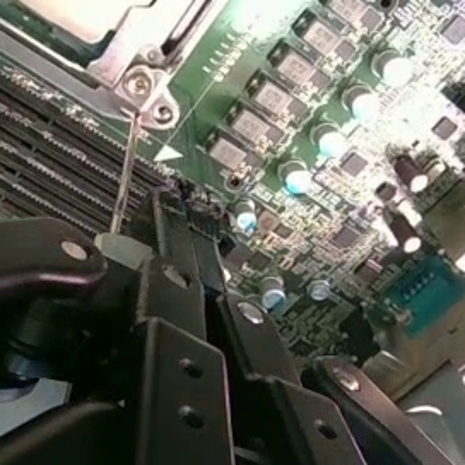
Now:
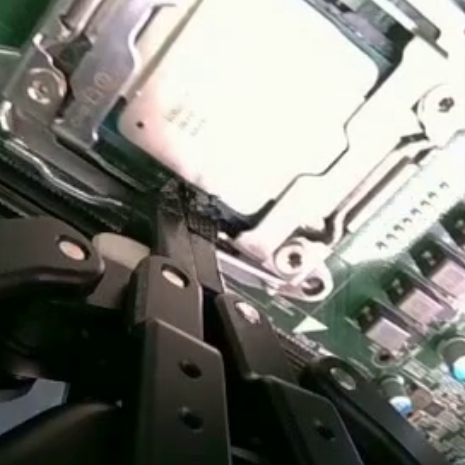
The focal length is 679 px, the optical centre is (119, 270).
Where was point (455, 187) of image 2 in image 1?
[264, 16]
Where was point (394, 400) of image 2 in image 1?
[240, 216]
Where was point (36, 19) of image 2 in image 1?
out of view
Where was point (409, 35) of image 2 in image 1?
out of view
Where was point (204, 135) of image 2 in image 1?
out of view
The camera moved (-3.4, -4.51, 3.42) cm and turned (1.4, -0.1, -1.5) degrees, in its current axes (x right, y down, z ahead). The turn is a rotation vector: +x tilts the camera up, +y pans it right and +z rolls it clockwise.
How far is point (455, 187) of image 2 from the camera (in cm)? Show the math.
Same point in image 1: (264, 16)
Lens distortion: small
Without the rotation = (264, 16) rotated by (-1.4, 0.1, 1.5) degrees = (270, 39)
Disparity in x = 270 - 455 = -185 px
Pixels from centre = 270 - 119 = 151 px
Depth = (focal length · move right - pixels from centre · move ahead) / disparity = (679 · (-3.4) - 151 · 3.42) / (-185) = (-2308.6 - 516.42) / (-185) = -2825.02 / (-185) = 15.3 cm
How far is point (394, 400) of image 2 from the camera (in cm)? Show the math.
Same point in image 1: (240, 216)
Lens distortion: small
Without the rotation = (240, 216) rotated by (-1.4, 0.1, 1.5) degrees = (242, 236)
Disparity in y = 236 - 400 = -164 px
Pixels from centre = 236 - 270 = -34 px
Depth = (focal length · move down - pixels from centre · move ahead) / disparity = (679 · (-4.51) - (-34) · 3.42) / (-164) = (-3062.29 - (-116.28)) / (-164) = -2946.01 / (-164) = 18.0 cm
